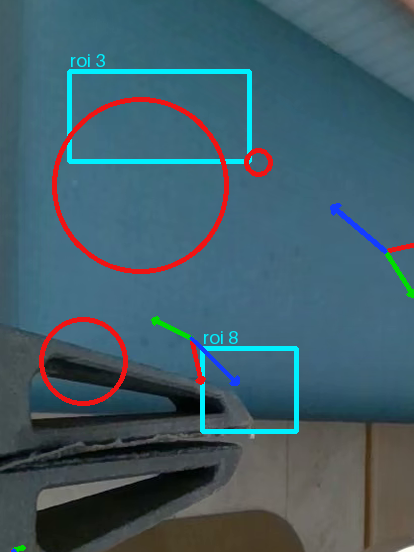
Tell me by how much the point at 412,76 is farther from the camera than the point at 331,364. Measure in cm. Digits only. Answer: 19.6
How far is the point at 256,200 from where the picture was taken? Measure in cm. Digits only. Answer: 78.1
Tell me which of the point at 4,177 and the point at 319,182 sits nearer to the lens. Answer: point at 4,177
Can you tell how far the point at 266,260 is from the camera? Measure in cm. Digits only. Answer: 78.0
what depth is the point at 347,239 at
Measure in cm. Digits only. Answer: 89.7
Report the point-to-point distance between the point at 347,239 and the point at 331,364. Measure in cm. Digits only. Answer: 17.5
